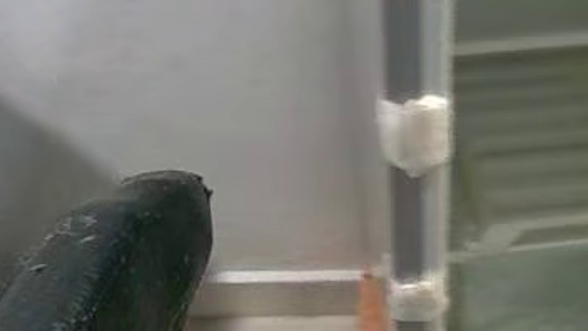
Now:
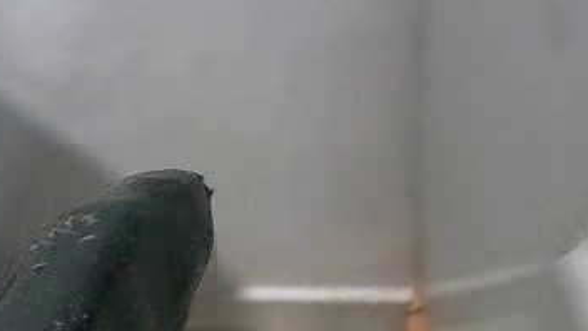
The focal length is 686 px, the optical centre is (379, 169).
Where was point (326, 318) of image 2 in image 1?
[295, 298]
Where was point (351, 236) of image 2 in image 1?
[312, 218]
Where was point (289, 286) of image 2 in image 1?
[261, 268]
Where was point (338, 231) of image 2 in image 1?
[300, 214]
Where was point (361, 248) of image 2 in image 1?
[322, 229]
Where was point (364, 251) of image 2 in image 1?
[325, 232]
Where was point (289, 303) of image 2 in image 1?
[261, 284]
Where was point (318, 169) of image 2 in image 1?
[279, 157]
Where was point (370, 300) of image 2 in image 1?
[332, 278]
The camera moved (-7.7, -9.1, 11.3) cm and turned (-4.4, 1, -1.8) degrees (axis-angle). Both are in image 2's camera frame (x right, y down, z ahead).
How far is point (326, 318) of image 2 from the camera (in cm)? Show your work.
Match in image 1: (295, 298)
Lens distortion: small
Corrected for the turn = (295, 298) rotated by (4.4, -1, 1.8) degrees = (281, 242)
Disparity in y = 242 - 318 = -76 px
Pixels from centre = 242 - 169 = 73 px
Depth = (focal length × move down - pixels from centre × move ahead) / disparity = (686 × (-9.1) - 73 × 11.3) / (-76) = (-6242.6 - 824.9) / (-76) = -7067.5 / (-76) = 93.0 cm
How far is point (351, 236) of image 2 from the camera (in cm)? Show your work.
Match in image 1: (312, 218)
Lens distortion: small
Corrected for the turn = (312, 218) rotated by (4.4, -1, 1.8) degrees = (299, 163)
Disparity in y = 163 - 236 = -73 px
Pixels from centre = 163 - 169 = -6 px
Depth = (focal length × move down - pixels from centre × move ahead) / disparity = (686 × (-9.1) - (-6) × 11.3) / (-73) = (-6242.6 - (-67.8)) / (-73) = -6174.8 / (-73) = 84.6 cm
